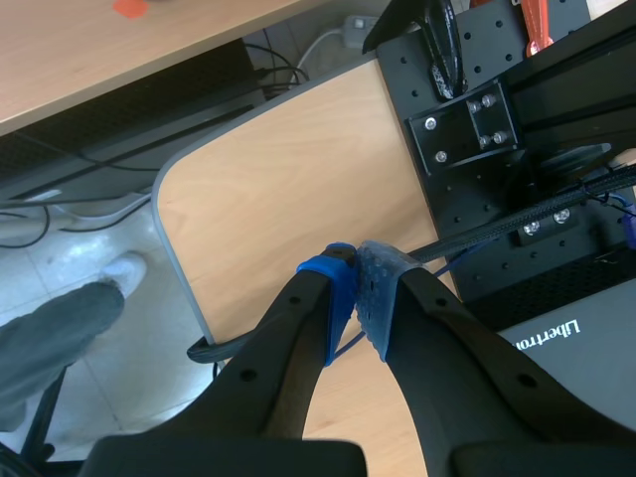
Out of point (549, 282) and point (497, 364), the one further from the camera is point (549, 282).
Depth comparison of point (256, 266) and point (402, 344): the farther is point (256, 266).
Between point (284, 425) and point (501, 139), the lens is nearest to point (284, 425).
